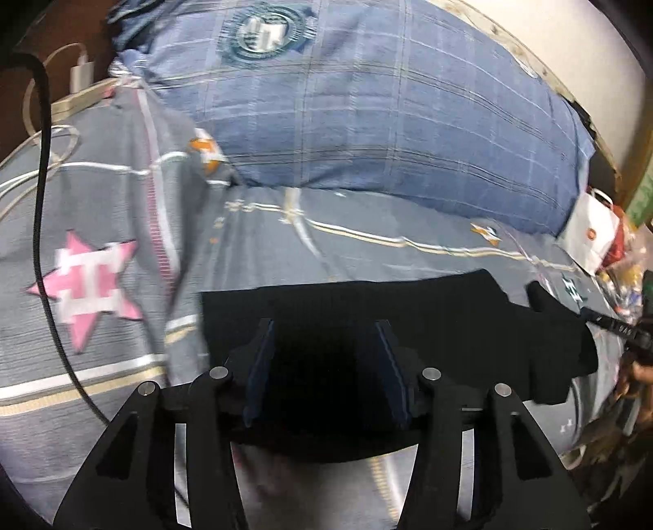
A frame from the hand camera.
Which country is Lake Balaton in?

Hungary

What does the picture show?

A gripper is over a bed with a black cloth lying on a grey patterned sheet, a blue plaid pillow behind it, and some bags at the right.

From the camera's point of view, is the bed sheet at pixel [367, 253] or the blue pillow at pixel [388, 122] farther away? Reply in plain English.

Looks like the blue pillow.

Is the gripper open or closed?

The gripper is open.

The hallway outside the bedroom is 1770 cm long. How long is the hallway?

1770 cm

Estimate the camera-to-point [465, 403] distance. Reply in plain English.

0.064 m.

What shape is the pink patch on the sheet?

A five-pointed star

